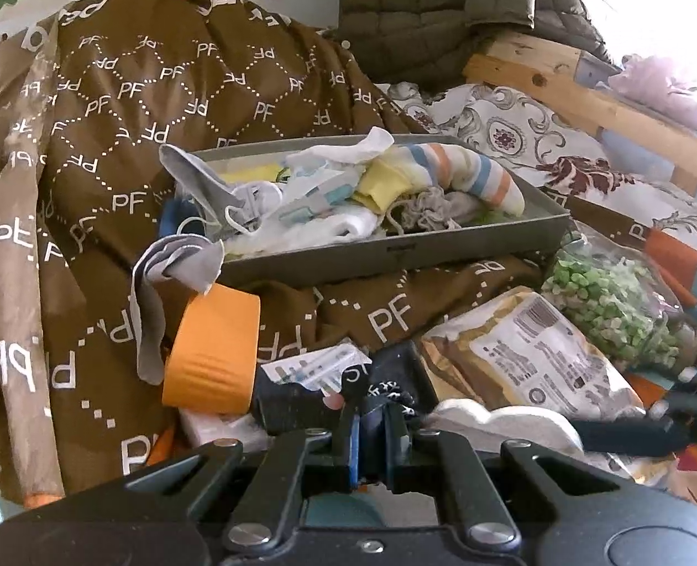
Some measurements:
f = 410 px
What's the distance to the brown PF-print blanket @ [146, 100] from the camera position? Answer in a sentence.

The estimated depth of the brown PF-print blanket @ [146, 100] from the camera is 17.0 in.

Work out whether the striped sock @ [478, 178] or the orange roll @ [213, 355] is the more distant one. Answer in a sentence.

From the camera's viewpoint, the farther of the striped sock @ [478, 178] and the orange roll @ [213, 355] is the striped sock.

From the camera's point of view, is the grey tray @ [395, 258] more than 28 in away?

no

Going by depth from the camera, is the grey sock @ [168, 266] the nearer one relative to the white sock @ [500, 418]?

no

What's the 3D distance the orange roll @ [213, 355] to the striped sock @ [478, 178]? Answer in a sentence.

The vector from the orange roll @ [213, 355] to the striped sock @ [478, 178] has a length of 11.6 in.

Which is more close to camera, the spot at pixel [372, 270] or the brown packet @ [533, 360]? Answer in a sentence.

Between the spot at pixel [372, 270] and the brown packet @ [533, 360], the lens is nearest to the brown packet @ [533, 360].

